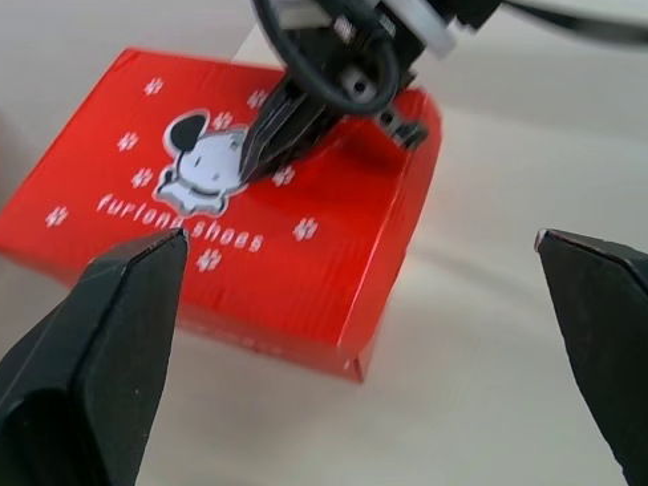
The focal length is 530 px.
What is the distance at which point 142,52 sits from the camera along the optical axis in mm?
322

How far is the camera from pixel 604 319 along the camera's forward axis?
0.265 ft

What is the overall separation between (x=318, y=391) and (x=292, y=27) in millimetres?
180

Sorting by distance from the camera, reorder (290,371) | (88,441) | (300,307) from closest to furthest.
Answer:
(88,441), (300,307), (290,371)

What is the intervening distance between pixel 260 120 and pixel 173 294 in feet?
0.54

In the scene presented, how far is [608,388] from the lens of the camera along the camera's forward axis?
3.20 inches

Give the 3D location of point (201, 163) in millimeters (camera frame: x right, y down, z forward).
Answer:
(-65, -42, 273)

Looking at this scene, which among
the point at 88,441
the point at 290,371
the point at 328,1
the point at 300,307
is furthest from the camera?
the point at 290,371

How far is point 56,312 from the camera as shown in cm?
6.8

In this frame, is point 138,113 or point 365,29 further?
point 138,113

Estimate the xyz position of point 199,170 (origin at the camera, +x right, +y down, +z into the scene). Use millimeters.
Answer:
(-65, -38, 271)

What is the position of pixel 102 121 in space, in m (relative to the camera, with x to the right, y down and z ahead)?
(-0.130, -0.072, 0.301)

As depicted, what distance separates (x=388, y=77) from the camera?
0.597ft

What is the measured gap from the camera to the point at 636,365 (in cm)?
7.4

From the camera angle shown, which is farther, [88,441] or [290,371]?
[290,371]

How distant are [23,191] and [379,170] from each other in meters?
0.20

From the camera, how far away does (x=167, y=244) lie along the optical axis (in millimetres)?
93

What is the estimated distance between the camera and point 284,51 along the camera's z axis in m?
0.17

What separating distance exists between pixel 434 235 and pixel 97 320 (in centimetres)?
26.0

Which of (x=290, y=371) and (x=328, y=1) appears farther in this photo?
(x=290, y=371)

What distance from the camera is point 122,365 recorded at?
0.07 m

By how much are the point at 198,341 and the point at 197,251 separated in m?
0.08

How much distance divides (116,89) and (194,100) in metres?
0.06
